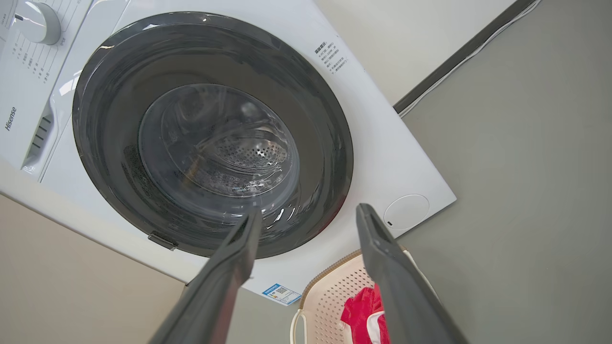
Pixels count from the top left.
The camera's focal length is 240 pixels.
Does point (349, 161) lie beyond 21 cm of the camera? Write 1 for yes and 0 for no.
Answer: 1
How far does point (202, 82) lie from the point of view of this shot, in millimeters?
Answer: The depth is 358 mm.
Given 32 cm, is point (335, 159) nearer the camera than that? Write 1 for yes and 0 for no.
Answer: 0
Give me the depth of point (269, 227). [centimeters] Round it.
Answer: Approximately 53 cm.
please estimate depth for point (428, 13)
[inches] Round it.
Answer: 29 in from the camera.
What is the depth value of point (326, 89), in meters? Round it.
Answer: Depth: 0.35 m.
